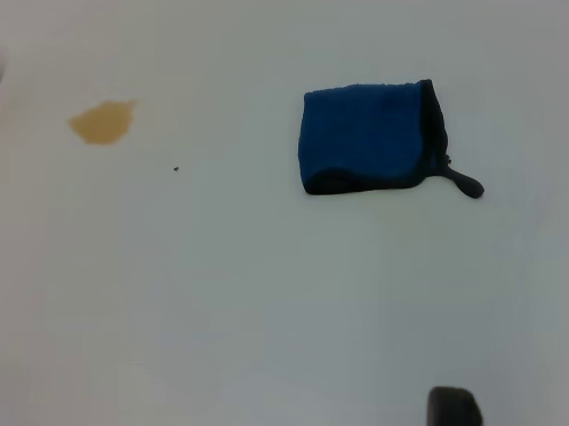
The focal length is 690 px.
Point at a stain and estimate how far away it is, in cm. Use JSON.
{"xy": [104, 120], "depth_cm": 63.5}
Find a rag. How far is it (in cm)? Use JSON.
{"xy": [367, 138], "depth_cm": 59.2}
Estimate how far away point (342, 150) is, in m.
0.587
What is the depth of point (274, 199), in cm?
58.0
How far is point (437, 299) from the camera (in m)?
0.525
